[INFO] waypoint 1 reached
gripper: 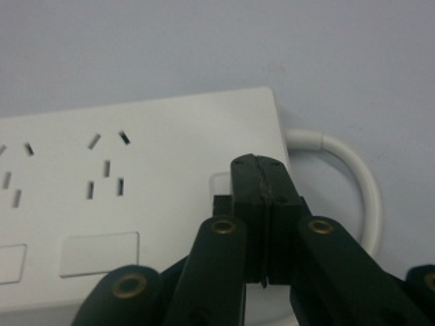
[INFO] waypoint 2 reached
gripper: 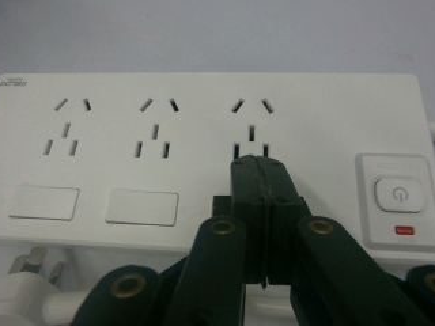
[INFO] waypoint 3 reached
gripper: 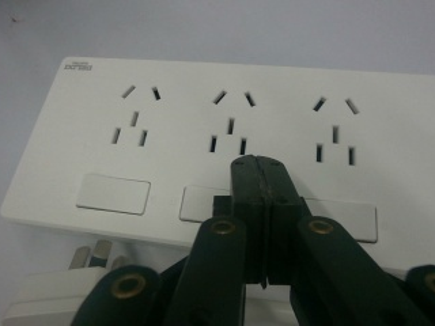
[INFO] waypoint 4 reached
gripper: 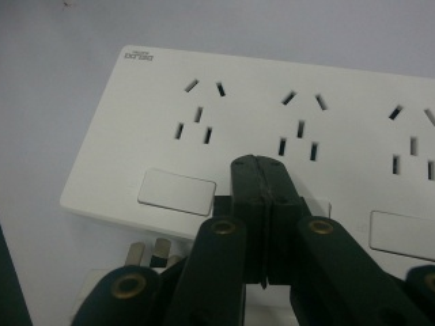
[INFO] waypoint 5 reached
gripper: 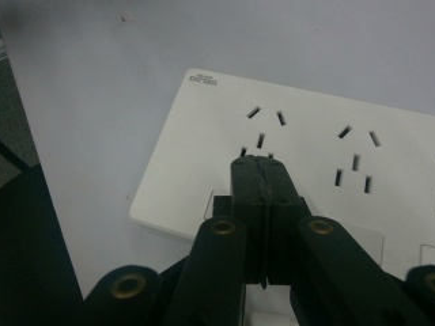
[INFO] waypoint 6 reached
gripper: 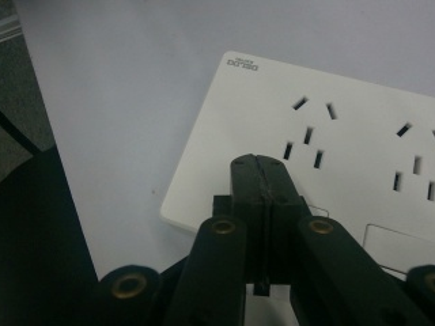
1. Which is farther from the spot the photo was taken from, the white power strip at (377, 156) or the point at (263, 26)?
point at (263, 26)
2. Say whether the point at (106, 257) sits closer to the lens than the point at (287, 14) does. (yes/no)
Yes.
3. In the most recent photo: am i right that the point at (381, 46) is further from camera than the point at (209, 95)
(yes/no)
Yes.
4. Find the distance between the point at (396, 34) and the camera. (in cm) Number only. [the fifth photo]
18.4
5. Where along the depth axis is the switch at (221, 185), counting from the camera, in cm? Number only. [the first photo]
11.8
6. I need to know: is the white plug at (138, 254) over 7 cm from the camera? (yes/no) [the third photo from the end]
Yes.
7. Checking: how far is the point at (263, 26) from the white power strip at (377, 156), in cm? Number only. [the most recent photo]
10.6
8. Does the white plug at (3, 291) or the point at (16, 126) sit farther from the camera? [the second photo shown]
point at (16, 126)
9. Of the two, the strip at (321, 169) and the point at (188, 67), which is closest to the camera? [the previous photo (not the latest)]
strip at (321, 169)
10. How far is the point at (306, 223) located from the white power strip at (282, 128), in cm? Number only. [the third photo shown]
6.0
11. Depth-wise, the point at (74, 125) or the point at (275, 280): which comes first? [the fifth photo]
point at (275, 280)
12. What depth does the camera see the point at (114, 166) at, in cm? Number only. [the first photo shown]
12.7
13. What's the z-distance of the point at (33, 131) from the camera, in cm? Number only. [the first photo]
14.0
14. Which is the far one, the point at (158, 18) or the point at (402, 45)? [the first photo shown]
point at (158, 18)
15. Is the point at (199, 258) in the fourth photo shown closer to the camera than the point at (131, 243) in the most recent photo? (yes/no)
Yes.
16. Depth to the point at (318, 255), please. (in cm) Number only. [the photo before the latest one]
6.0
